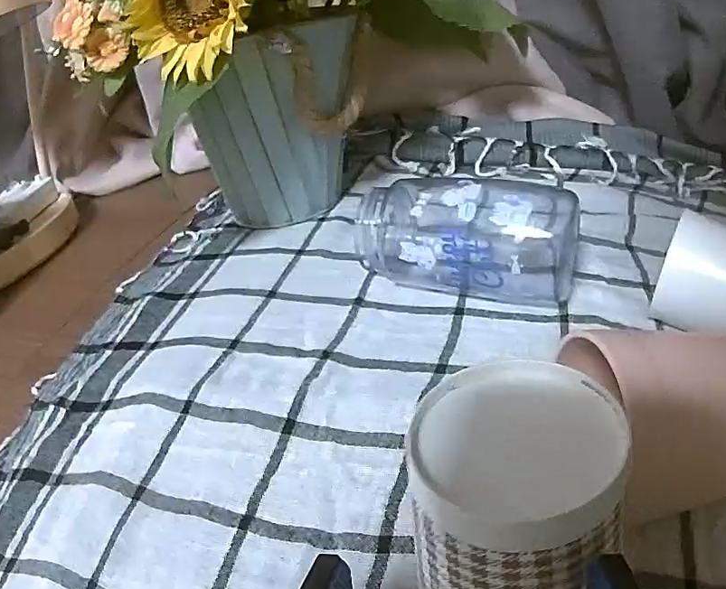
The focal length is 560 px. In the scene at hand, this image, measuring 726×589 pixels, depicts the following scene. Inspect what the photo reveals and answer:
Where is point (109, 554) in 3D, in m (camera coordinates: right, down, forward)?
(-0.115, 0.103, 0.204)

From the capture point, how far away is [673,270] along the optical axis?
25.3cm

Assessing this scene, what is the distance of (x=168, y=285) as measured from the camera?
1.267ft

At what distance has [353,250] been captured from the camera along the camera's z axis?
0.389 meters

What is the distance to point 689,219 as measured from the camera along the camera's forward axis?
0.839 feet

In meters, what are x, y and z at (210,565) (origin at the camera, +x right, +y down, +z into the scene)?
(-0.064, 0.102, 0.195)

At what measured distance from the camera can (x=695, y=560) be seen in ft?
0.532

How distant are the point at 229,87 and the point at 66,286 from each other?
0.222m

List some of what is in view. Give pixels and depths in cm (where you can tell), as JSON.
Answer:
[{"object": "pink cup", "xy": [711, 418], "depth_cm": 15.2}, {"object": "printed glass jar", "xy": [476, 242]}, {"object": "sunflower pot", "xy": [277, 138], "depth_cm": 39.5}, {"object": "white cup", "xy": [720, 274], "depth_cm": 24.1}, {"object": "houndstooth-patterned cup", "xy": [512, 536], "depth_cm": 9.8}]

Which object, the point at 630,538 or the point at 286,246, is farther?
the point at 286,246

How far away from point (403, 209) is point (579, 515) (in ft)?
0.758

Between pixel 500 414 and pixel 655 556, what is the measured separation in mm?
114

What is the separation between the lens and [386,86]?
1.674ft

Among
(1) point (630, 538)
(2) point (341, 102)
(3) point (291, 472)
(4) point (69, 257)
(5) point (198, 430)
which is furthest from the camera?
(4) point (69, 257)

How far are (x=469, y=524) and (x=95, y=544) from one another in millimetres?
188

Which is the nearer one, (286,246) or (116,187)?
(286,246)

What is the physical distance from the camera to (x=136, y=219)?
540mm

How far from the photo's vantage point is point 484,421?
118 millimetres
